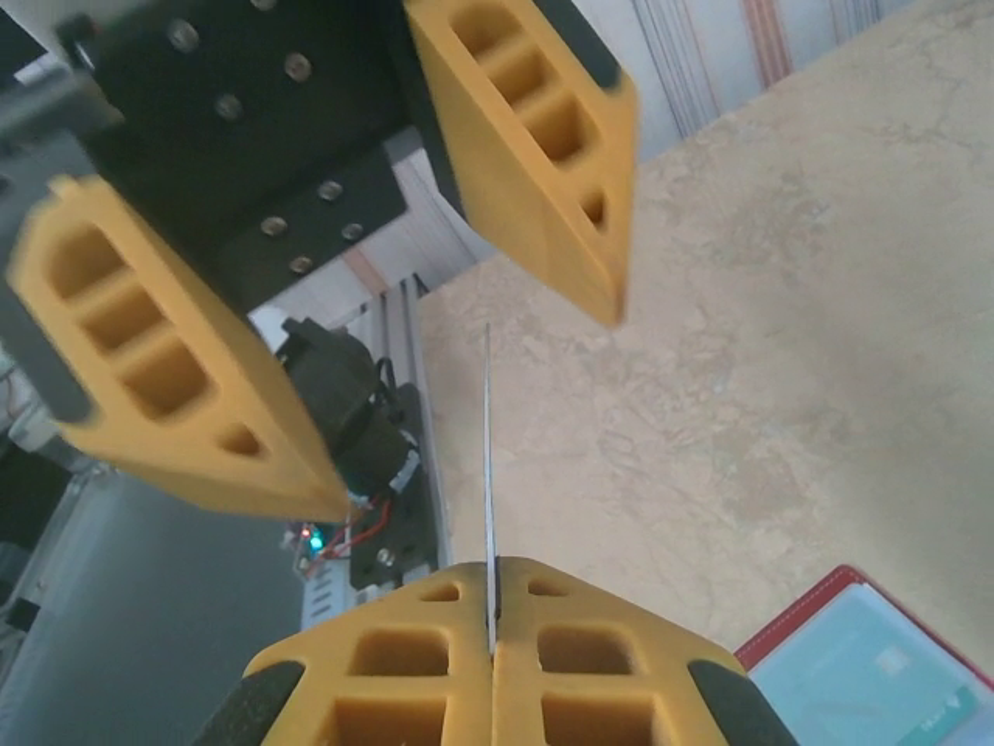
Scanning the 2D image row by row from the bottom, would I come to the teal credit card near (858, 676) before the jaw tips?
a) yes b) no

a

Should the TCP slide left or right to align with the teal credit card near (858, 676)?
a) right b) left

a

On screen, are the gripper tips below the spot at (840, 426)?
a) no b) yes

b

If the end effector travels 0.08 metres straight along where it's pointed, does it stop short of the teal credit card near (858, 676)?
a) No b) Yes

b

